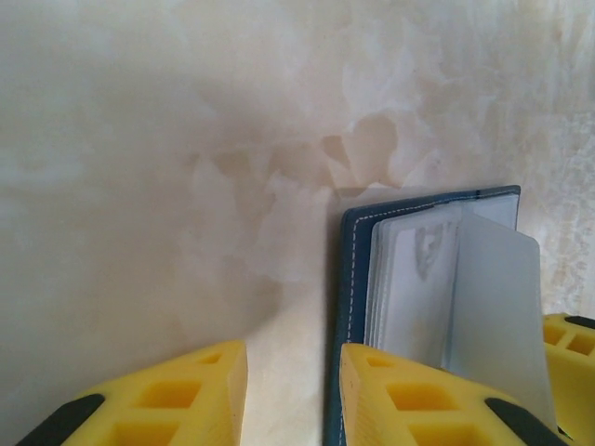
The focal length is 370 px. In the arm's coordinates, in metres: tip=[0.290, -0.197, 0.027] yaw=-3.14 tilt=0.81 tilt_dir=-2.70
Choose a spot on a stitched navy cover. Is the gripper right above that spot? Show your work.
Stitched navy cover: at (358, 222)
Going straight down, the gripper lands at: (259, 340)
Offset right in the image ≈ 0.033 m
Offset up in the image ≈ 0.032 m
Image right, in the arm's axes = (cos(yaw), sin(yaw)) = (cos(-3.14), sin(-3.14)) = (-1.000, -0.002)
Image up, in the arm's axes = (-sin(yaw), cos(yaw)) = (0.002, -1.000)
Move = offset right × image right + offset up × image up = 0.033 × (-1.000, -0.002) + 0.032 × (0.002, -1.000) = (-0.033, -0.032) m
Goal = tip + move = (0.290, -0.197) + (-0.033, -0.032) = (0.257, -0.229) m
Distance to move = √((-0.033)² + (-0.032)²) = 0.046 m
Lined up (within 0.02 m)? 0.046 ≥ 0.02, so no
